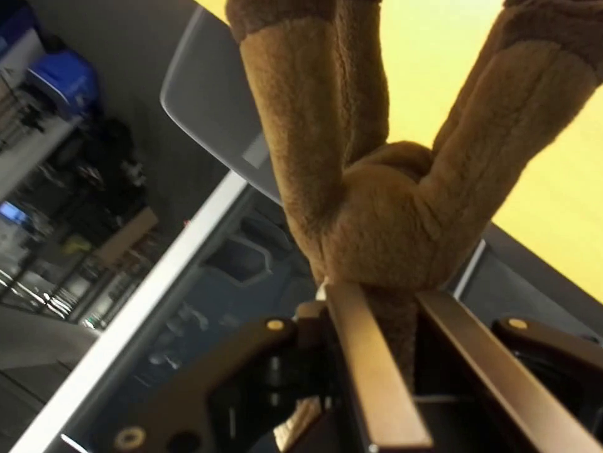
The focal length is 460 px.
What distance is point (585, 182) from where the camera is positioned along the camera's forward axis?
64.7cm

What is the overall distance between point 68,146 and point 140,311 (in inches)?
152.68

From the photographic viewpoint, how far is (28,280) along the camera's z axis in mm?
5662

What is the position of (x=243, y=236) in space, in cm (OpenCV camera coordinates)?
(-44.7, 7.4, 349.9)

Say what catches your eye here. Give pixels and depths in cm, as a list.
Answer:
- brown plush animal (386, 233): 13.1 cm

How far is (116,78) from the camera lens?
4190 millimetres

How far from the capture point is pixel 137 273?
6.61 m

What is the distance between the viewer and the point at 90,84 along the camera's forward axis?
14.302 feet

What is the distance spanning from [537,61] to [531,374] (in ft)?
0.25

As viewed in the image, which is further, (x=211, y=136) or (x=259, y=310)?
(x=259, y=310)

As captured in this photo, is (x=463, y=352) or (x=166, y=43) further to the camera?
(x=166, y=43)

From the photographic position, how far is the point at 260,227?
3519mm

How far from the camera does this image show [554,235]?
776 millimetres

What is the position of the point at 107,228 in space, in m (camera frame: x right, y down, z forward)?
(-2.622, 0.030, 6.117)

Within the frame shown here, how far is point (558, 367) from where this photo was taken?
3.89 inches

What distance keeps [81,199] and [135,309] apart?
4108 millimetres

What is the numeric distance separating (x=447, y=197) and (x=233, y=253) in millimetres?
3401

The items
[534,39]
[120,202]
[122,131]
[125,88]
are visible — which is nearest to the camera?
[534,39]
